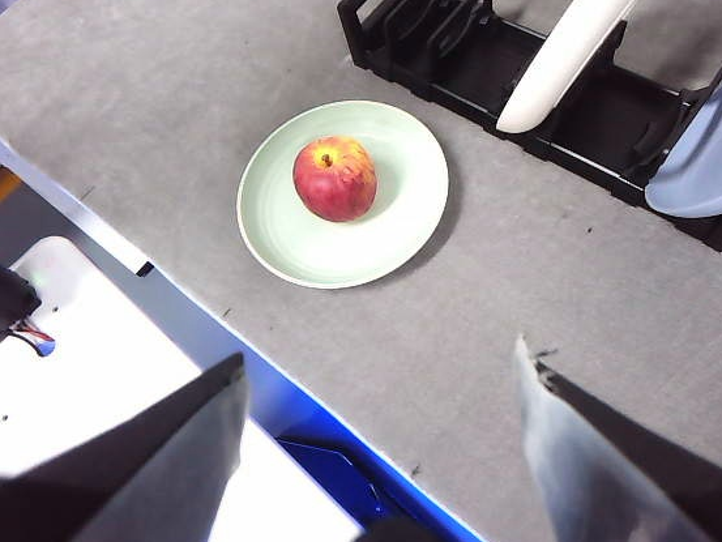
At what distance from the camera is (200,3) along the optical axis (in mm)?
708

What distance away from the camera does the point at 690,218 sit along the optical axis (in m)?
0.464

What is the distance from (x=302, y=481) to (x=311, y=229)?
21.9 cm

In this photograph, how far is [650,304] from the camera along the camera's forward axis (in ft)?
1.527

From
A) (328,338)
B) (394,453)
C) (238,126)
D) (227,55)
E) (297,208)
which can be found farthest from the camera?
(227,55)

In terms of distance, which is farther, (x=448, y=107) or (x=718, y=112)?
(x=448, y=107)

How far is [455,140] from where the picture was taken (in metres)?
0.564

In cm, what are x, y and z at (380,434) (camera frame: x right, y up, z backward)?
(1.6, -12.9, -47.0)

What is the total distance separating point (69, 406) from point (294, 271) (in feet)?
0.755

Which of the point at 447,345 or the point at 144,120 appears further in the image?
the point at 144,120

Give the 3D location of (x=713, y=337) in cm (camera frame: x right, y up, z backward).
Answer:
(27.1, -5.1, -44.6)

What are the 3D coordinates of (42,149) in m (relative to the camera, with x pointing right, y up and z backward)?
(-0.349, 0.134, -0.662)

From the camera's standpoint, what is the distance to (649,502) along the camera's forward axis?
0.080 metres

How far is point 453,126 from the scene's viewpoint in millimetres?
571

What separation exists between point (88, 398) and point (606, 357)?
17.39 inches

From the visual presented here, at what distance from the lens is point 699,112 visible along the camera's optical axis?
0.479 m

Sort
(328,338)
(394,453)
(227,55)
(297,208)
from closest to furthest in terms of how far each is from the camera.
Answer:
(394,453) → (328,338) → (297,208) → (227,55)

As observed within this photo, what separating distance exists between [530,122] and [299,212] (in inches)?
8.97

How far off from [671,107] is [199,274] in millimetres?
456

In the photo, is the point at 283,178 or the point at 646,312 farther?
the point at 283,178

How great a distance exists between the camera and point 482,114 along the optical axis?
0.546 m

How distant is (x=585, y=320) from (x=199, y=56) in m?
0.504

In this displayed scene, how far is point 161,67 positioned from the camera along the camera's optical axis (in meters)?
0.678
